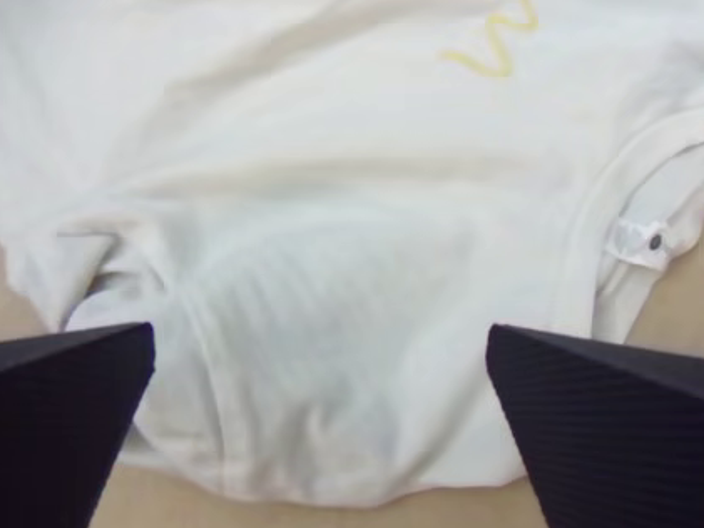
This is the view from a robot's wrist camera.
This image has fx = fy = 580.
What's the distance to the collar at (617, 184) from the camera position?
Roughly 22.4 cm.
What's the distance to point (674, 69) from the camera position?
Roughly 22.8 cm.
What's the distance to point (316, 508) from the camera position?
Roughly 21.8 cm.
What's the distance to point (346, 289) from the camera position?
Roughly 23.1 cm.
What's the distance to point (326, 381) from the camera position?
Roughly 22.6 cm.
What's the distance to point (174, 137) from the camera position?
Roughly 25.2 cm.
